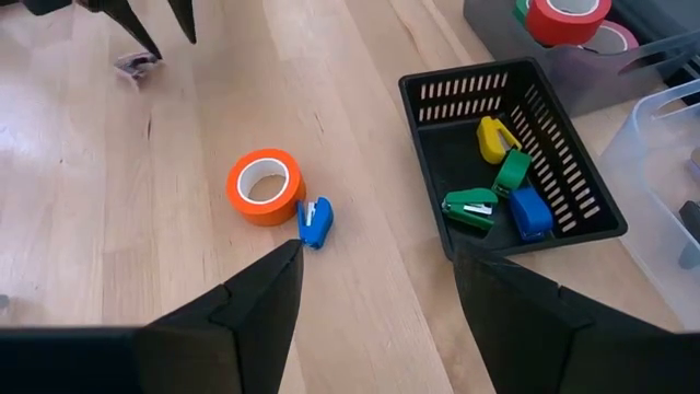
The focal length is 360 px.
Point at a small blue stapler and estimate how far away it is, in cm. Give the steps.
Pixel: (314, 223)
Opposite edges: (313, 201), (318, 249)
Size in pixels = sqrt((318 - 313)^2 + (249 - 201)^2) = 48 px
True size: about 3.8 cm
Distance = focal length * true size / size in pixels = 360 * 3.8 / 48 = 28.5 cm
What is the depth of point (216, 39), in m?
0.403
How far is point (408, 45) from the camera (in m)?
0.374
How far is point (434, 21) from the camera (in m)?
0.387
